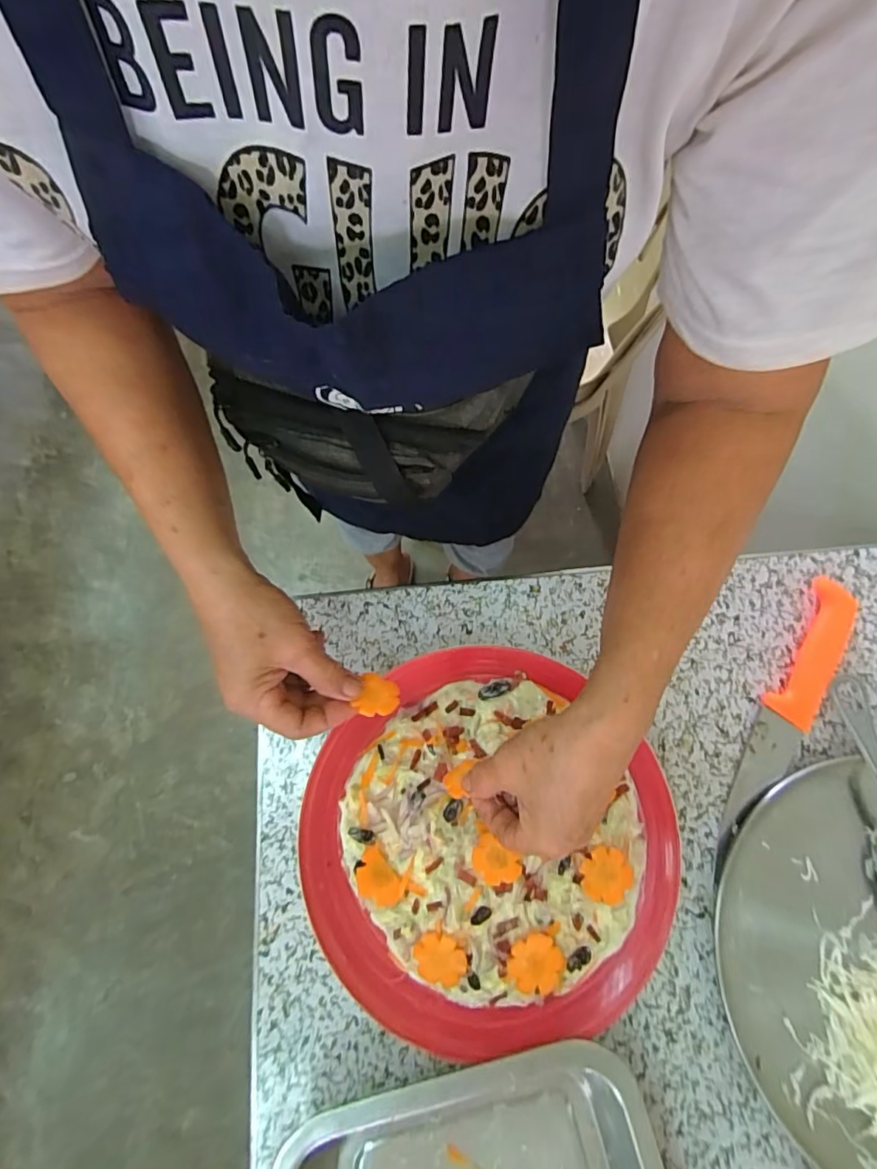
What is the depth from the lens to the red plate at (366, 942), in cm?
38.7
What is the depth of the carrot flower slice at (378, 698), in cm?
36.0
